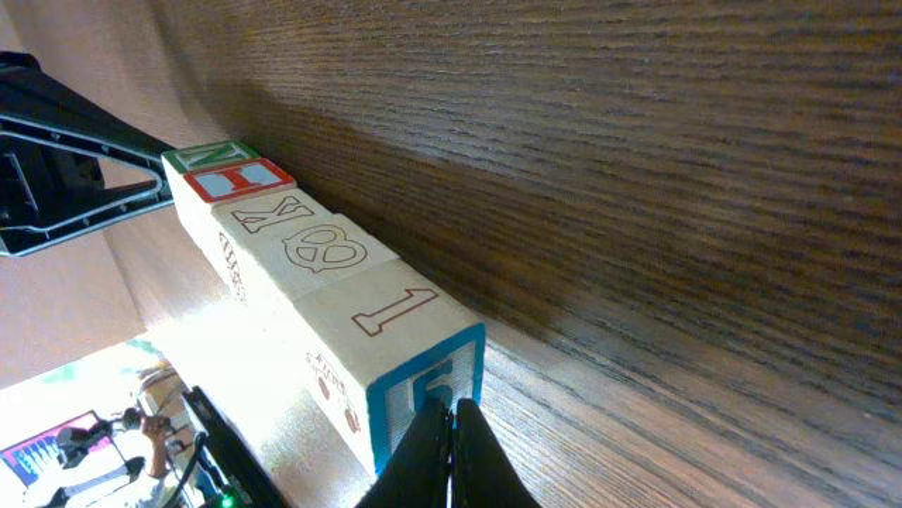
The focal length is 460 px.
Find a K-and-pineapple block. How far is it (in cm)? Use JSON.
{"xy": [384, 337], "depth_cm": 9.1}
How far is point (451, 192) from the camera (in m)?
0.108
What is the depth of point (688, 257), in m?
0.073
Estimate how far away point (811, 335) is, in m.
0.064
